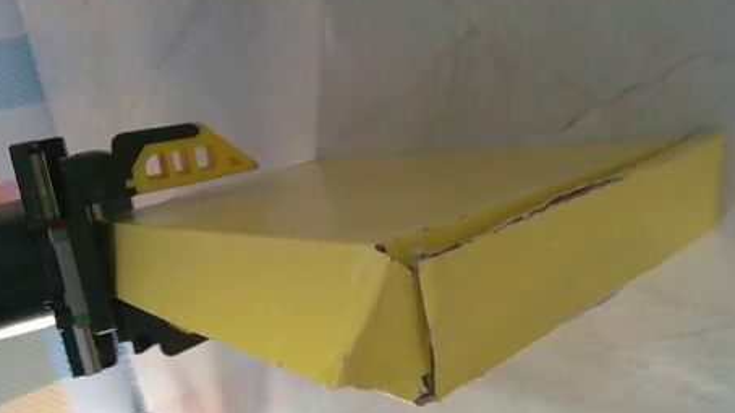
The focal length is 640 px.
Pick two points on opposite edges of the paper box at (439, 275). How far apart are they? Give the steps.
Real size ≈ 18.0 cm
Opposite edges: (120, 297), (663, 260)
Size in the image = sqrt((663 - 120)^2 + (297 - 260)^2) = 544 px
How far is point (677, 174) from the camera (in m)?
0.175
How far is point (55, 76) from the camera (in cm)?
71.5
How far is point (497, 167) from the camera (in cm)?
20.2
